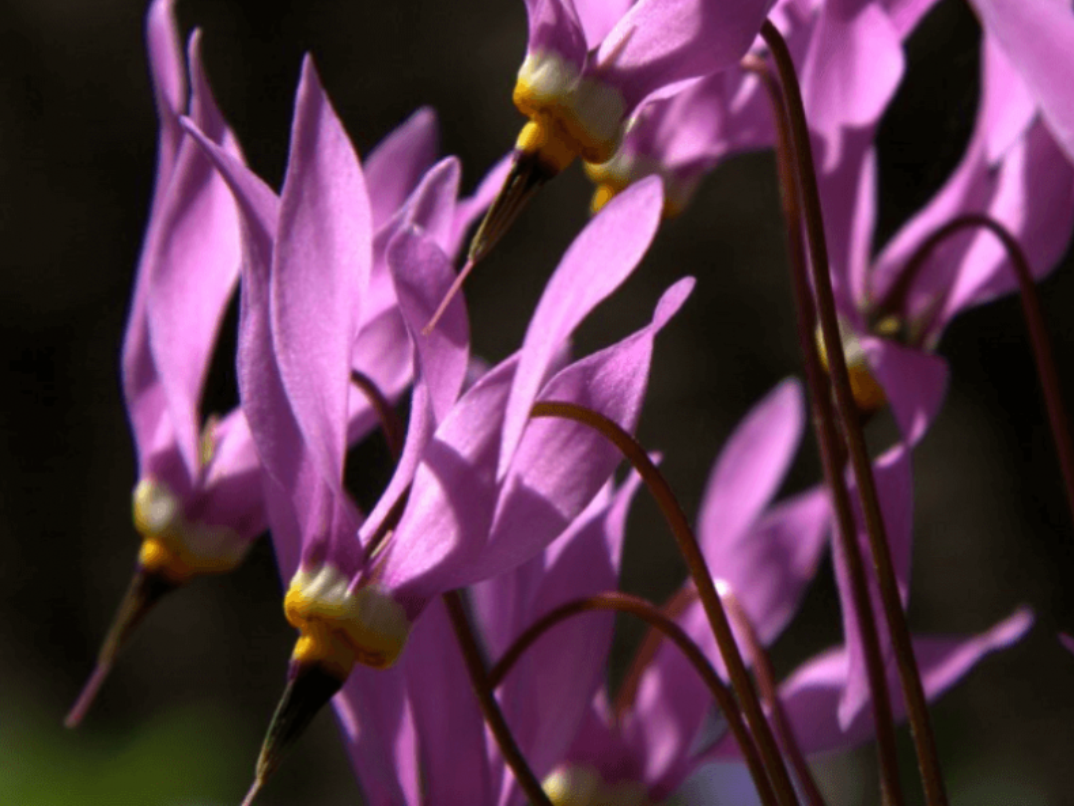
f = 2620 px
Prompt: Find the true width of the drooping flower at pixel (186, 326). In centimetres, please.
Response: 1.3 centimetres

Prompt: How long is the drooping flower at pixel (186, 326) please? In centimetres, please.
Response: 3.2 centimetres

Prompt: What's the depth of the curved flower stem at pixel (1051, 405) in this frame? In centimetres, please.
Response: 11.7 centimetres

